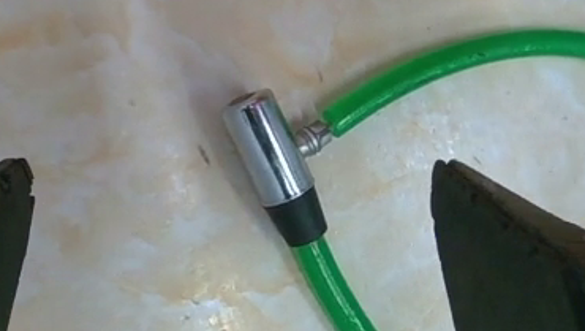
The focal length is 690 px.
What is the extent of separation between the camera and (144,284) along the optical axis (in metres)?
0.26

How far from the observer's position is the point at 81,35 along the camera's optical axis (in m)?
0.25

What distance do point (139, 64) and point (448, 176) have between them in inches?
5.95

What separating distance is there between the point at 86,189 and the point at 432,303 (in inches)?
5.73

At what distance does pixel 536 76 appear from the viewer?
0.30m

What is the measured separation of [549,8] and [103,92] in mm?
192

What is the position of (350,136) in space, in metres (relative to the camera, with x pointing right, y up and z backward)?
(0.022, 0.012, -0.278)

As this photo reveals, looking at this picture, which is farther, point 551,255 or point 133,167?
point 133,167

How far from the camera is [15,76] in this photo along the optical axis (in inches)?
9.64

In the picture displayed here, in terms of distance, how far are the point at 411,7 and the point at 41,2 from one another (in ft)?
0.49

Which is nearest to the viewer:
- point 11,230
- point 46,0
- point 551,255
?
point 551,255

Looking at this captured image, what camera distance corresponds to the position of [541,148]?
0.30 m

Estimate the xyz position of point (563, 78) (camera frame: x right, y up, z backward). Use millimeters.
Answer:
(115, 38, -301)

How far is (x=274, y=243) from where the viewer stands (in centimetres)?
27.2

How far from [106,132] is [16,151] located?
0.111 ft

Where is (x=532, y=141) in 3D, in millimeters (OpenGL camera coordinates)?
(100, 11, -298)

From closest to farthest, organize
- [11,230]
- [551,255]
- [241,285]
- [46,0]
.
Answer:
[551,255], [11,230], [46,0], [241,285]

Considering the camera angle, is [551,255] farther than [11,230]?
No

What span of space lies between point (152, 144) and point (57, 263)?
0.06m

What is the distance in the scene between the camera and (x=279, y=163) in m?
0.25

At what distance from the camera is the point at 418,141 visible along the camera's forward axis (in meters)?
0.29

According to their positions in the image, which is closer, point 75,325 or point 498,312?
point 498,312

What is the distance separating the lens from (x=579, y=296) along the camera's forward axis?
0.09 metres
